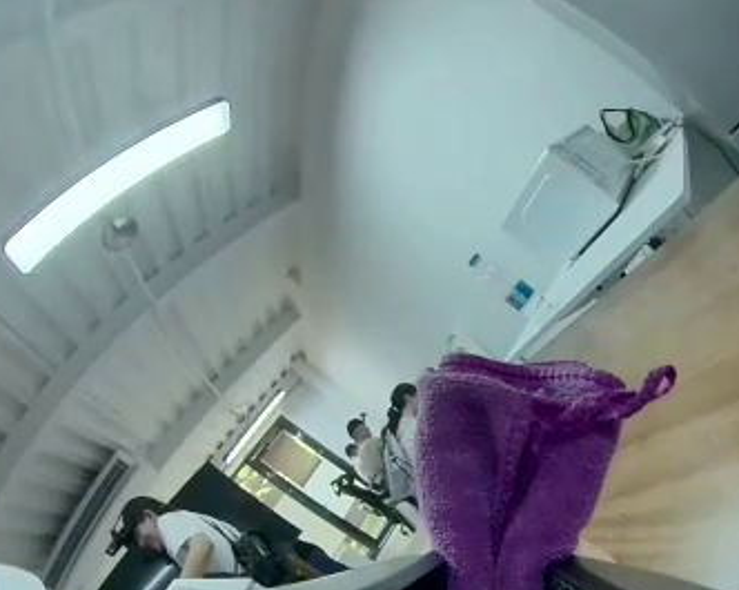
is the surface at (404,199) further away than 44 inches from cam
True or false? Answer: True
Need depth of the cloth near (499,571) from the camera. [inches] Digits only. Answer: 2.7
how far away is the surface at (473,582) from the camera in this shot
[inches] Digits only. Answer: 2.7
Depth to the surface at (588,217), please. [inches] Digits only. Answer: 33.0
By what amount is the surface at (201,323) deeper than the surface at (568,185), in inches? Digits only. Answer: 102.8
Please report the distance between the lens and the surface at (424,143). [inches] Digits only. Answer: 84.2
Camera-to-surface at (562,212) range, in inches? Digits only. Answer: 35.0
